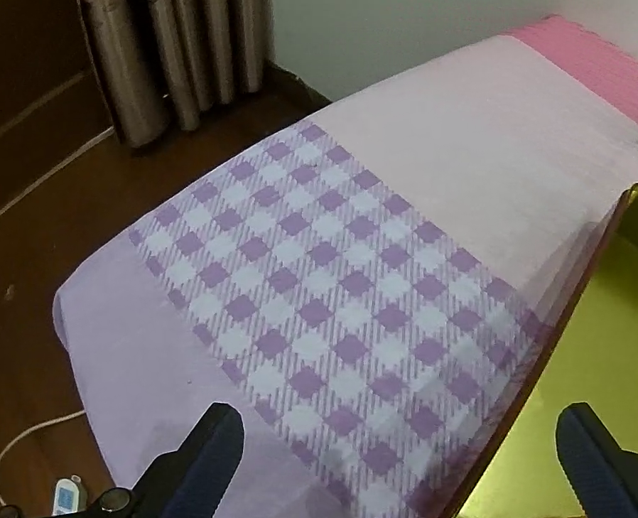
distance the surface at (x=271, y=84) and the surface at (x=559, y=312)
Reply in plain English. The real-world distance between the surface at (x=271, y=84) and the surface at (x=559, y=312) is approximately 41.4 in.
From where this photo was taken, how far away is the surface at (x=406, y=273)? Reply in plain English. The surface at (x=406, y=273) appears at a camera distance of 8.8 in.
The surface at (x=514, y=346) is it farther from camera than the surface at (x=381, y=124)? no
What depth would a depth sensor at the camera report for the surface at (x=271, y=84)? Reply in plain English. From the lens, the surface at (x=271, y=84) is about 43.2 in away.
